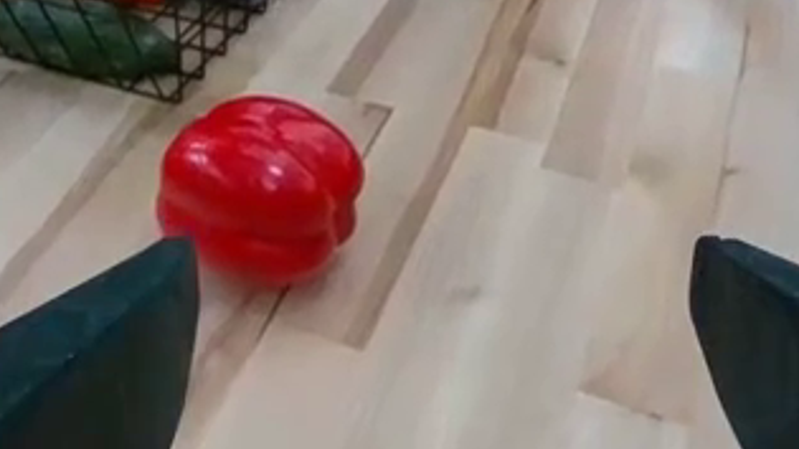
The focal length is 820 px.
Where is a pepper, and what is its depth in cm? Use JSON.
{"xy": [262, 161], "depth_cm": 33.8}
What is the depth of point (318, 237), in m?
0.346
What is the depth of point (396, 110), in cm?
46.6
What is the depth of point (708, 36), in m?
0.514
